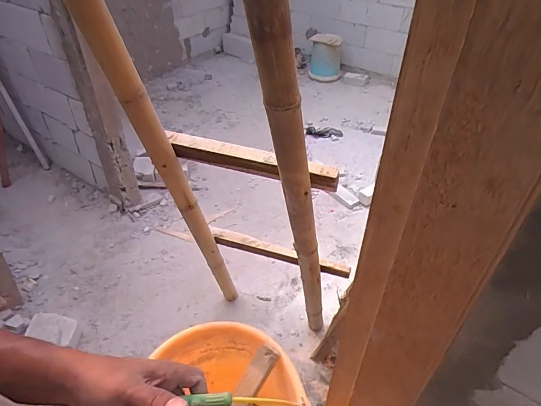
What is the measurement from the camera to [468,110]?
0.784 feet

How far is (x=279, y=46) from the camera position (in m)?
0.553

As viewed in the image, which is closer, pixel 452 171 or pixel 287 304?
pixel 452 171

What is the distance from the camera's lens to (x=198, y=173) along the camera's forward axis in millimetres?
2384

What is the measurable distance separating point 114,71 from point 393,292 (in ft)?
2.099

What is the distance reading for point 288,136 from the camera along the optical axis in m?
0.684

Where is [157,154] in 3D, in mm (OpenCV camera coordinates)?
(-271, -116, 920)

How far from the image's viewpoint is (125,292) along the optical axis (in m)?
1.769

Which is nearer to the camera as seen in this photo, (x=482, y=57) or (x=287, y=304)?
(x=482, y=57)

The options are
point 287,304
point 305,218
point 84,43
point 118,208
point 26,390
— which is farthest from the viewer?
point 118,208

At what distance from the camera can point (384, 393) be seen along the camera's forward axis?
46.8 cm

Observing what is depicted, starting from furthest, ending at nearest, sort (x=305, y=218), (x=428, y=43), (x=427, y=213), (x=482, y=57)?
1. (x=305, y=218)
2. (x=427, y=213)
3. (x=428, y=43)
4. (x=482, y=57)

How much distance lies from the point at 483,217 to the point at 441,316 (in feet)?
0.386

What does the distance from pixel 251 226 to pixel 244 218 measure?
0.067m

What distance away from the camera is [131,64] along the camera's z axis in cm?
67.9

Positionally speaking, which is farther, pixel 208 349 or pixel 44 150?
pixel 44 150

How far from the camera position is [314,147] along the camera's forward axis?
2.690 meters

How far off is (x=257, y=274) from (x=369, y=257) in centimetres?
152.9

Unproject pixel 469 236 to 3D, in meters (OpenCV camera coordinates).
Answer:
(0.147, 0.024, 0.283)

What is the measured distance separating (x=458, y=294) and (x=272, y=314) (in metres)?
1.427

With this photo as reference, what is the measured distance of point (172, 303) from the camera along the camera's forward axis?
69.45 inches

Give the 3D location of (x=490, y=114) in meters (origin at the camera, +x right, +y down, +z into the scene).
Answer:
(0.134, -0.054, 0.234)

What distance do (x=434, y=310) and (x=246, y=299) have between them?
1.453m
